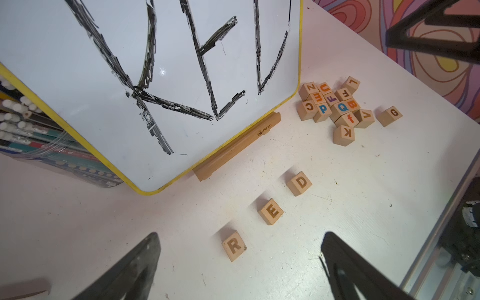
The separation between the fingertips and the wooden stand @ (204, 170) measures 7.5 in.
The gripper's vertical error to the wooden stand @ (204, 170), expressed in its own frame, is 2.7 in down.
